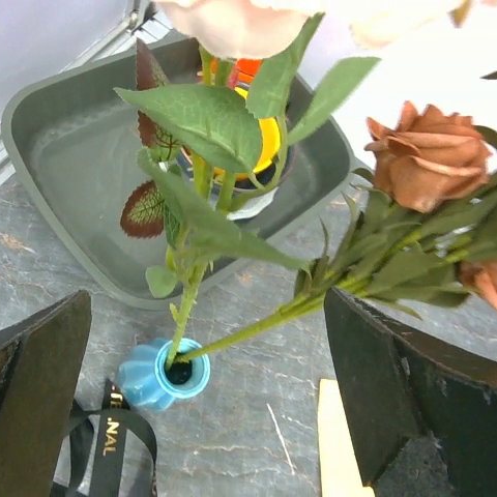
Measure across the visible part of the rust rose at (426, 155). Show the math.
True span ≈ 4.2 cm
Edges: (404, 104), (445, 199)
Span in the image = √((445 − 404)² + (199 − 104)²) = 103 px
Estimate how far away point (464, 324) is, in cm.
53.6
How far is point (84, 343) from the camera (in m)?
0.14
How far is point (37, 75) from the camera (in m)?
0.47
